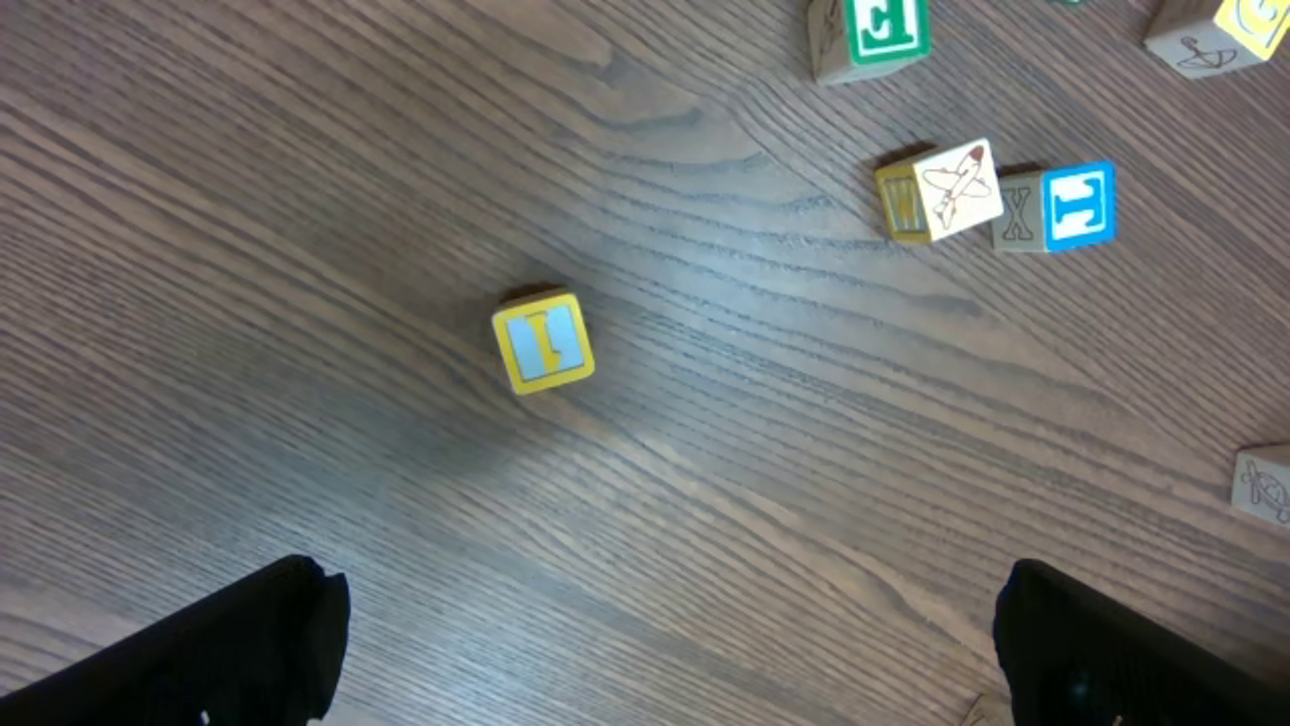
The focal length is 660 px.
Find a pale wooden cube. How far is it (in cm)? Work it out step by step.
Position in the image: (1260, 480)
Opposite edges: (1260, 448), (1260, 517)
Apparent size = 517 - 448 = 69 px
True size ≈ 3.2 cm
Distance from the camera = focal length × true size / apparent size = 660 × 3.2 / 69 = 30.6 cm
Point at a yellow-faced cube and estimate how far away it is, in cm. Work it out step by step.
Position in the image: (539, 329)
Opposite edges: (531, 298), (555, 385)
Apparent size = √((555 - 531)² + (385 - 298)²) = 90 px
True size ≈ 3.1 cm
Distance from the camera = focal length × true size / apparent size = 660 × 3.1 / 90 = 22.7 cm
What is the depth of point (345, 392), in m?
0.248
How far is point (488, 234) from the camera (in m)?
0.245
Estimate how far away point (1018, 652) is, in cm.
8.8
